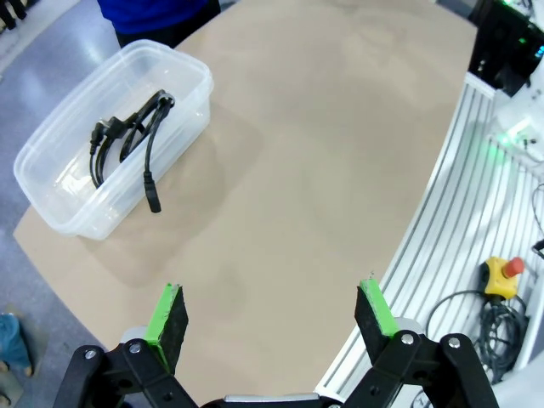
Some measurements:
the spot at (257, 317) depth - 41.5 centimeters.
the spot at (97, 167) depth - 46.2 centimeters.
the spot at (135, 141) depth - 50.9 centimeters.
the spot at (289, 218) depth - 46.7 centimeters.
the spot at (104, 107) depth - 49.2 centimeters.
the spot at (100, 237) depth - 43.1 centimeters.
